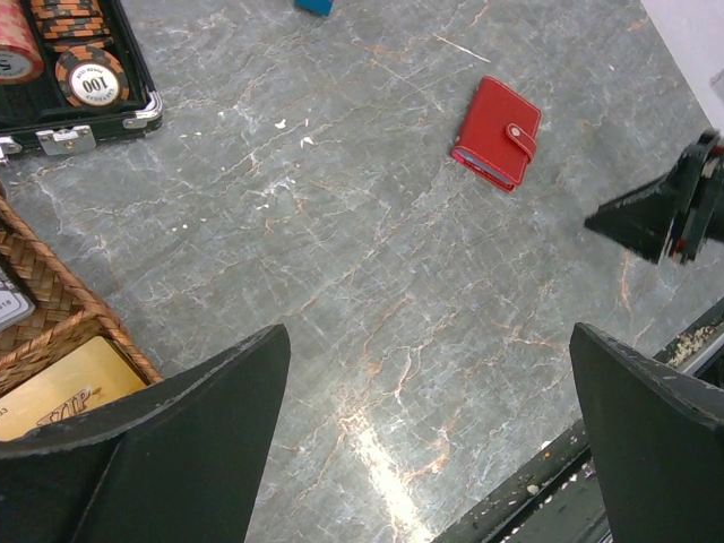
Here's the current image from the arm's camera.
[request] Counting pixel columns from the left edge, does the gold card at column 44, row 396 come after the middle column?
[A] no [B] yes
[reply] [A]
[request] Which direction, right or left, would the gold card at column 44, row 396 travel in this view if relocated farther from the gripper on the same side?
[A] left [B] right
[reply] [A]
